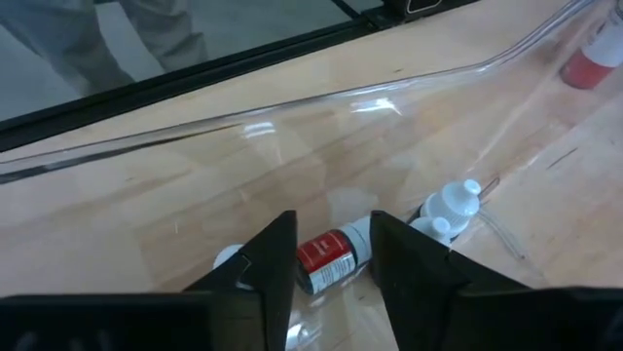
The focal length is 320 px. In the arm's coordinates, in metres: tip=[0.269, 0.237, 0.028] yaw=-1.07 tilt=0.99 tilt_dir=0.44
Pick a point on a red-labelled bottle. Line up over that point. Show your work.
Red-labelled bottle: at (334, 257)
Going straight down, the gripper lands at: (333, 246)
Offset right in the picture ≈ 0.000 m
Offset up in the picture ≈ -0.004 m
Picture right, in the arm's axes = (cos(yaw), sin(yaw)) = (cos(-1.07), sin(-1.07)) = (0.480, -0.877)
Picture up, in the arm's axes = (-sin(yaw), cos(yaw)) = (0.877, 0.480)
Move = offset right × picture right + offset up × picture up = 0.000 × (0.480, -0.877) + (-0.004) × (0.877, 0.480) = (-0.004, -0.002) m
Goal = tip + move = (0.269, 0.237) + (-0.004, -0.002) = (0.265, 0.235) m
Distance to move = √((-0.004)² + (-0.002)²) = 0.004 m
Lined up already (within 0.02 m)? 0.004 < 0.02, so yes
